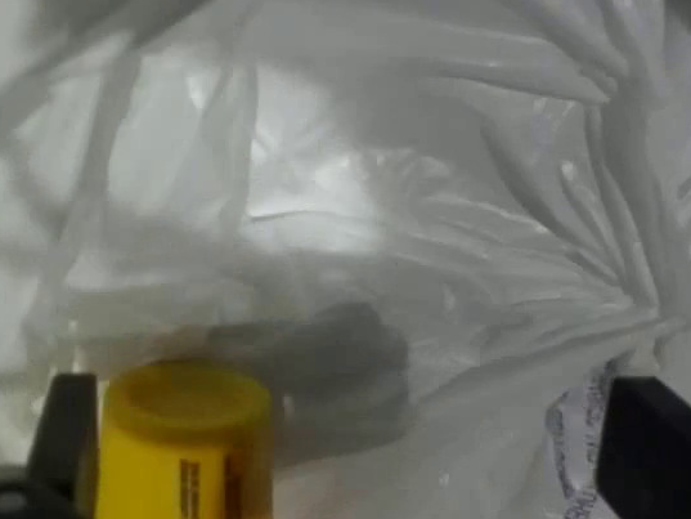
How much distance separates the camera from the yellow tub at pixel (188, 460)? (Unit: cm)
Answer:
18.7
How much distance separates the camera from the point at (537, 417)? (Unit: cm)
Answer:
24.4
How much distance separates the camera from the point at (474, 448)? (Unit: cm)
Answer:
24.4
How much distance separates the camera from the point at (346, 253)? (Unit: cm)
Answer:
21.7
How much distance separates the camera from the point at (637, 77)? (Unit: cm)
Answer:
21.7
